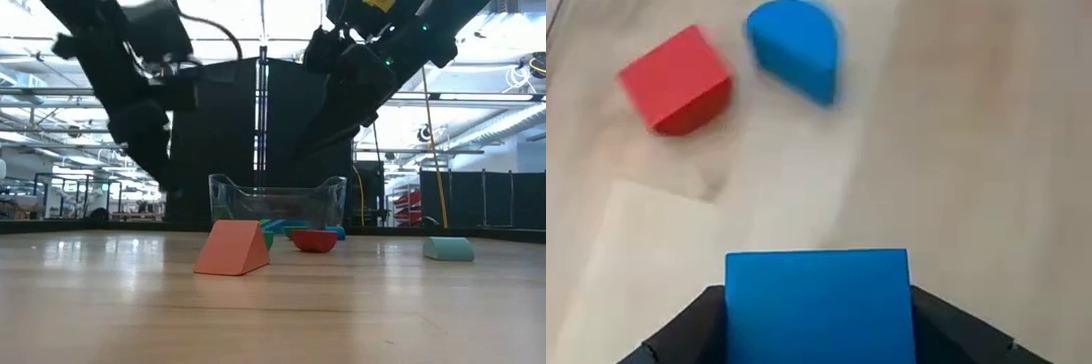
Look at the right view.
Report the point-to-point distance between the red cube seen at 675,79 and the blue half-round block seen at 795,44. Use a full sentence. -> The estimated distance from the blue half-round block seen at 795,44 to the red cube seen at 675,79 is 1.8 inches.
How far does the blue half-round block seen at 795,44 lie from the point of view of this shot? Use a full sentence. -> From where the picture was taken, the blue half-round block seen at 795,44 is about 6.3 inches away.
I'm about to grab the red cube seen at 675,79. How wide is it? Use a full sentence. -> In reality, the red cube seen at 675,79 is 1.5 inches wide.
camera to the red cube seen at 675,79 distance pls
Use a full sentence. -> From the look of it, the red cube seen at 675,79 is 6.8 inches from the camera.
